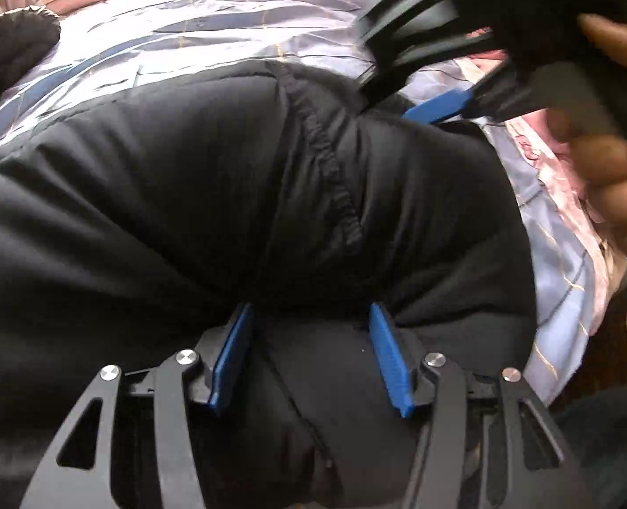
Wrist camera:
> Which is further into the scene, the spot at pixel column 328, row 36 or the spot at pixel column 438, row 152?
the spot at pixel column 328, row 36
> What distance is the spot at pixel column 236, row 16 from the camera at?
It's roughly 34.3 cm from the lens.
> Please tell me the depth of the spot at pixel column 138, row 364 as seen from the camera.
Depth: 8.1 cm.
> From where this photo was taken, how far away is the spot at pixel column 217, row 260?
That's 9.7 cm.
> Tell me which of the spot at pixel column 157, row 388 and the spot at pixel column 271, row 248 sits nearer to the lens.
It's the spot at pixel column 157, row 388.
